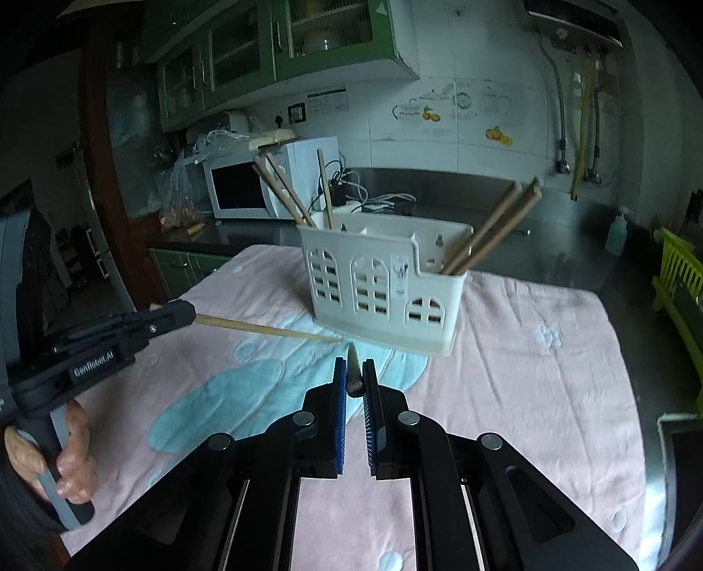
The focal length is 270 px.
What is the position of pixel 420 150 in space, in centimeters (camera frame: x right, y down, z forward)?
(25.3, -53.7, 85.3)

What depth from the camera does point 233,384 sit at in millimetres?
293

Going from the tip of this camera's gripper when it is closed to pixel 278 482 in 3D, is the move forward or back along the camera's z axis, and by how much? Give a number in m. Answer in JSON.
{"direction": "back", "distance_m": 0.077}

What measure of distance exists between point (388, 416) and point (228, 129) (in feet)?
4.047

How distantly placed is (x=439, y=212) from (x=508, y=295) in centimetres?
51.5

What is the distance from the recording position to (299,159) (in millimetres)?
723

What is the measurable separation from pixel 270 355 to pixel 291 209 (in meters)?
0.183

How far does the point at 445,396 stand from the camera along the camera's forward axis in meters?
0.260

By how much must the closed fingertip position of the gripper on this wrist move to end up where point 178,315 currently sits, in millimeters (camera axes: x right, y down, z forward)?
(-126, -24, 39)

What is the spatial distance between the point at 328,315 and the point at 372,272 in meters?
0.101

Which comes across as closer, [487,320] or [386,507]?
[386,507]

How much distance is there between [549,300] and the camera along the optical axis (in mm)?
368

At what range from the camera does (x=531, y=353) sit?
0.941 ft

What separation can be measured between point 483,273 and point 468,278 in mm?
33

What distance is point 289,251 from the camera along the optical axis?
0.596m

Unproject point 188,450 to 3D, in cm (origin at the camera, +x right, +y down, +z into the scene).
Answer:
(-17.3, 16.2, 21.6)

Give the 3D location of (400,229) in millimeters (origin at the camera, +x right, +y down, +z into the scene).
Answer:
(58, -81, 307)

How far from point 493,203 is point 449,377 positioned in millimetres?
801

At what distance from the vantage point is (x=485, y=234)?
0.194m

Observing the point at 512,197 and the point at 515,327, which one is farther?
the point at 515,327

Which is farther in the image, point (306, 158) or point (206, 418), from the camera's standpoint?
point (306, 158)

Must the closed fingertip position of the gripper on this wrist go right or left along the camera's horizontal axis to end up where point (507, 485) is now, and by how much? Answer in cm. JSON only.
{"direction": "right", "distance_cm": 3.7}

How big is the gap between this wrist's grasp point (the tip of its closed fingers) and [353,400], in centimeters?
15.9

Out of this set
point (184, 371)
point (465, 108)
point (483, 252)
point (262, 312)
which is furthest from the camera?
point (465, 108)

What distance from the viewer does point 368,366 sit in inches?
4.49

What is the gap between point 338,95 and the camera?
0.831 metres

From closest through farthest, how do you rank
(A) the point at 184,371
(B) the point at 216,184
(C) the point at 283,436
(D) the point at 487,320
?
(C) the point at 283,436 → (A) the point at 184,371 → (D) the point at 487,320 → (B) the point at 216,184
